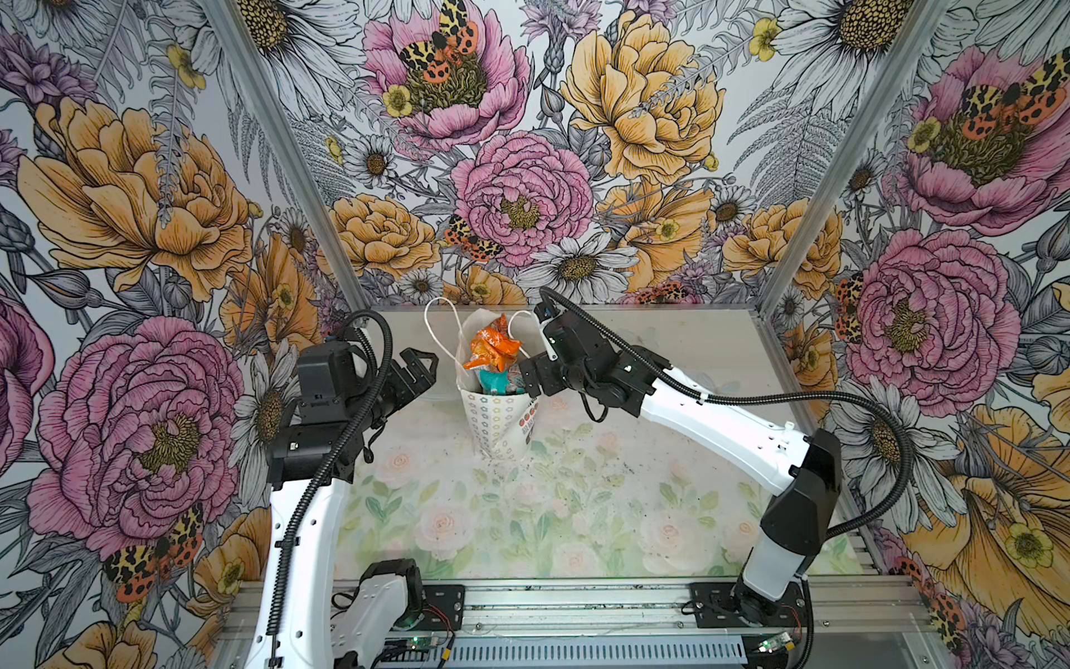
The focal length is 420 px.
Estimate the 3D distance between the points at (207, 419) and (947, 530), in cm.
125.8
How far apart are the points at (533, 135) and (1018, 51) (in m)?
0.767
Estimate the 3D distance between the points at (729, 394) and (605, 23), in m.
0.836
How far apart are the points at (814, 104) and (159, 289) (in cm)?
120.6
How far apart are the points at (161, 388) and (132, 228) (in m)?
0.226
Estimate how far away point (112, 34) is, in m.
0.551
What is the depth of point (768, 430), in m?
0.479
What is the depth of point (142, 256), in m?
0.594
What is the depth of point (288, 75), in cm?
81.3
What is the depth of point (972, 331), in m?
0.671
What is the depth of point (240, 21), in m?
0.737
